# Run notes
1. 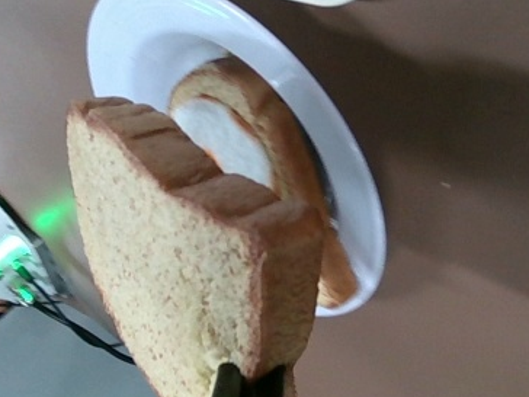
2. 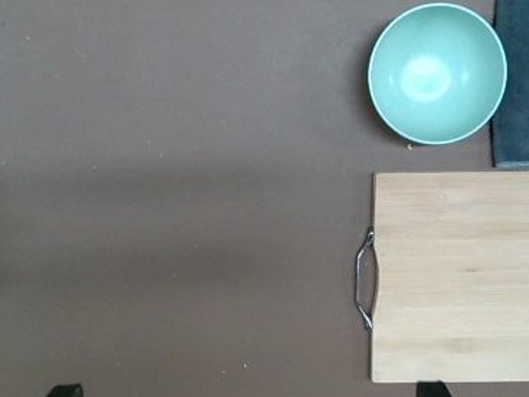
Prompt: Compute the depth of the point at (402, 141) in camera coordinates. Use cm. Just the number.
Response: 59.1

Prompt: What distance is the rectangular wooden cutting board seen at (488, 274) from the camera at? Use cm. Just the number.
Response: 60.1

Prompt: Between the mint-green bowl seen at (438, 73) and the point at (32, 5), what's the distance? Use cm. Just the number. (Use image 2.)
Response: 42.3

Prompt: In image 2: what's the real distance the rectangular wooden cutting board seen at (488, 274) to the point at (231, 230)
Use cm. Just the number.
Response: 28.3

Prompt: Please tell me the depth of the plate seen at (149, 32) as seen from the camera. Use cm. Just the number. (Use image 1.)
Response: 29.8

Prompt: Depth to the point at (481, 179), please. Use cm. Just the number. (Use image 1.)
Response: 24.4

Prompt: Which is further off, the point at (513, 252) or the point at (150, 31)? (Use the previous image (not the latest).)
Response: point at (150, 31)

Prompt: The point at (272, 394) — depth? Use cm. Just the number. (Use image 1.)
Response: 14.1

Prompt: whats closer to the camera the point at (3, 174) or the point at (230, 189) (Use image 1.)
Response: point at (230, 189)

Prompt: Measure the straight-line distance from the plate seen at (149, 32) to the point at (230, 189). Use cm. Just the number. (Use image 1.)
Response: 18.0

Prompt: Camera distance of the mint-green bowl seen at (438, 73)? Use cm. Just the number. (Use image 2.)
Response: 56.5

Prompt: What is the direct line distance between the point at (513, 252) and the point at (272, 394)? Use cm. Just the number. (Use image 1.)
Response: 16.3

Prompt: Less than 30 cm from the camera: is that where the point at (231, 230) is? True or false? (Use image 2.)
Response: False

